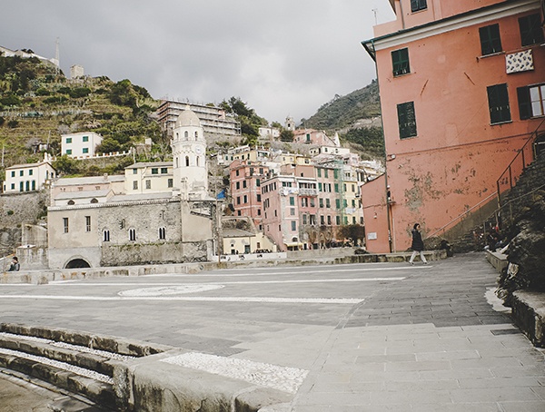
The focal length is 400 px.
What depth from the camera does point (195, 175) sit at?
203 ft

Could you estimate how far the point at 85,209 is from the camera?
2047 inches

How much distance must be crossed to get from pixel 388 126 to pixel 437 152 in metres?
2.86

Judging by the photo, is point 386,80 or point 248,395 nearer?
point 248,395

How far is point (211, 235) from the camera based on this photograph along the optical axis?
5050 centimetres

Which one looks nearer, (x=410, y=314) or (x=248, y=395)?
(x=248, y=395)

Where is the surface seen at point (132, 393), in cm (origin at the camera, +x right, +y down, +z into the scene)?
(-113, 152, 327)

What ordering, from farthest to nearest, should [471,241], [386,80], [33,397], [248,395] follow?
[386,80] > [471,241] > [33,397] > [248,395]

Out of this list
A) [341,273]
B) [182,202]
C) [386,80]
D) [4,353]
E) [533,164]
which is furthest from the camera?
[182,202]

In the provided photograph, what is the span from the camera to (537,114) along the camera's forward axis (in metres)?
17.5

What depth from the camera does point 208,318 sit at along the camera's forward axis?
5.59 m

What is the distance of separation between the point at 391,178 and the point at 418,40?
7.07 meters

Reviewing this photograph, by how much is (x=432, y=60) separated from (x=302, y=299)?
17562 mm

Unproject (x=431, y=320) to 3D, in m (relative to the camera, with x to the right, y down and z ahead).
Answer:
(1.71, 1.24, 4.36)

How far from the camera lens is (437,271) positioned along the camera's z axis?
9969mm

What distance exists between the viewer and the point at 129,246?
50875 mm

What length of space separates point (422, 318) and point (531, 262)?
1272 mm

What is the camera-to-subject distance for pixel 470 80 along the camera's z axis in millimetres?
19156

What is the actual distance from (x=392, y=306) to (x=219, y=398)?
354 centimetres

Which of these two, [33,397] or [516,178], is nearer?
[33,397]

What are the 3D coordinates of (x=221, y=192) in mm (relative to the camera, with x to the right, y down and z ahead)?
(-9389, -2410, 73875)

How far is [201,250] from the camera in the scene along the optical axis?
49875 millimetres

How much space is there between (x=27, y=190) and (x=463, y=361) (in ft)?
256
